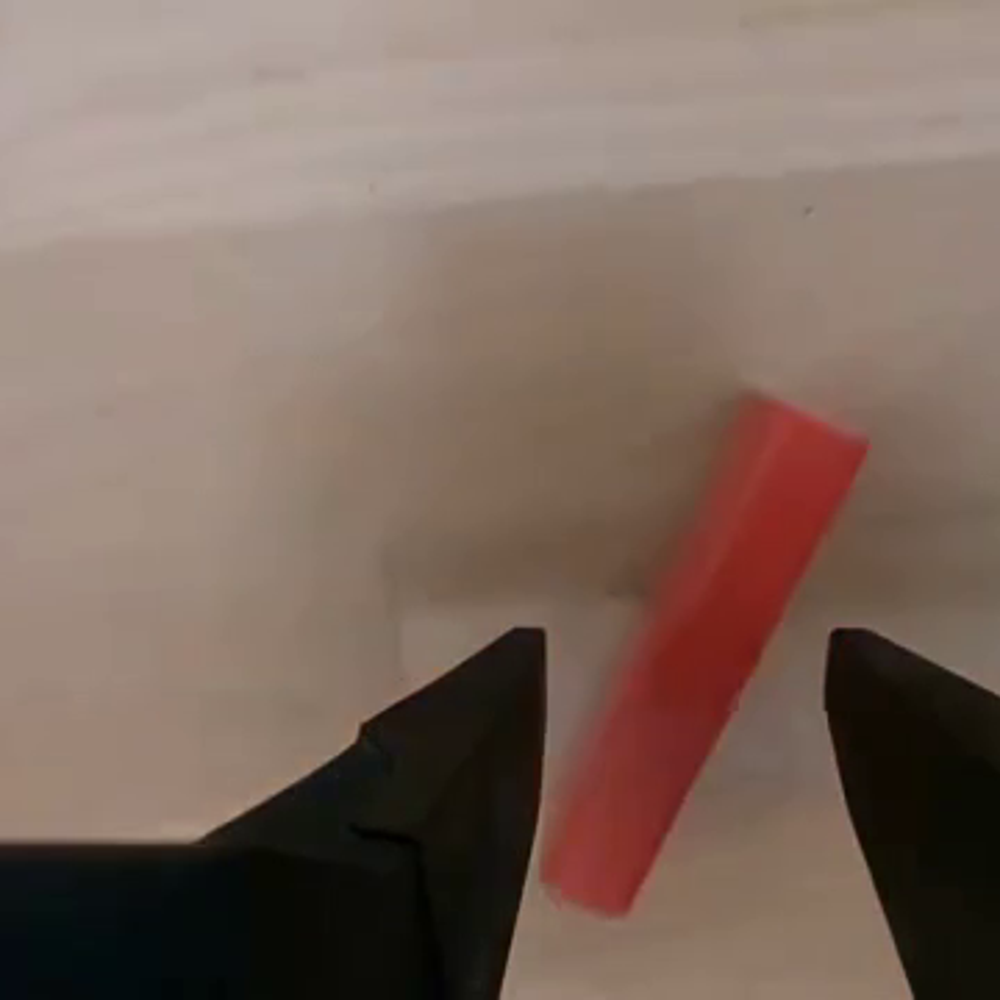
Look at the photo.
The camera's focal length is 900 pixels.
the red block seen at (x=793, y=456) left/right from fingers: 1.5 cm to the right
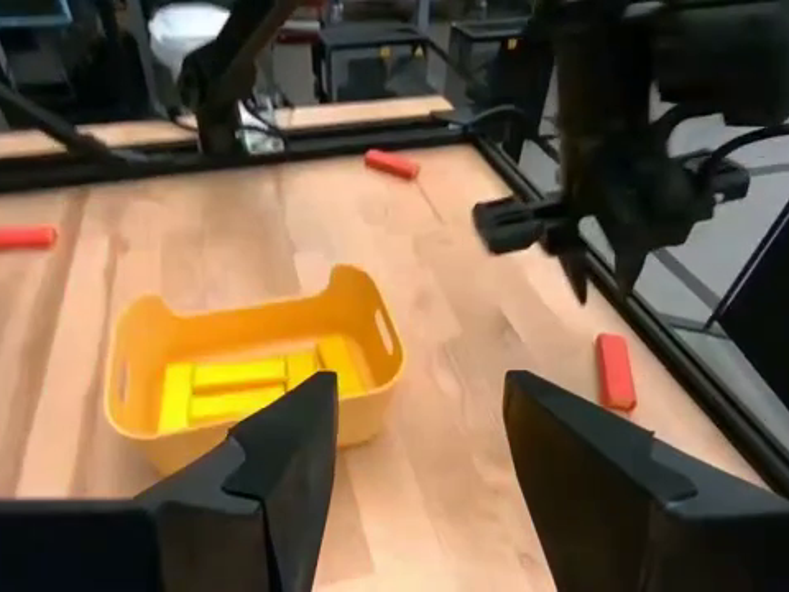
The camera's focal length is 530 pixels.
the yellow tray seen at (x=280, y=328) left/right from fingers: 9.2 cm to the left
